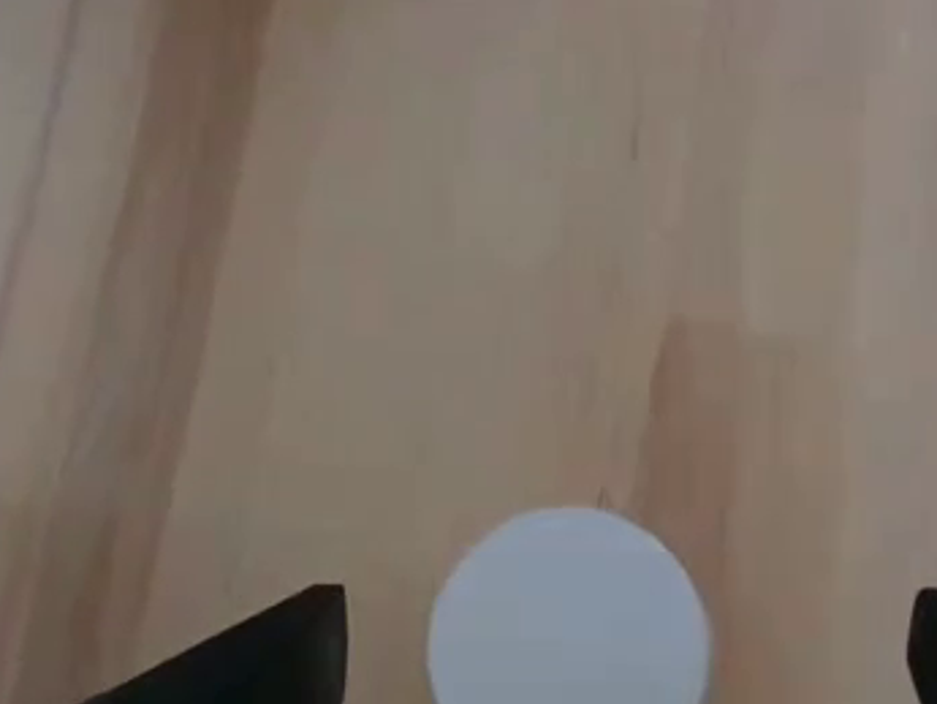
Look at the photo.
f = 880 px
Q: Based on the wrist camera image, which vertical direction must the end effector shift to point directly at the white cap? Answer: Down
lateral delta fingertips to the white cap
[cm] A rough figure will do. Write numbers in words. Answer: Left: one centimetre
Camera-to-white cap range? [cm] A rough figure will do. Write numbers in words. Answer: Fourteen centimetres
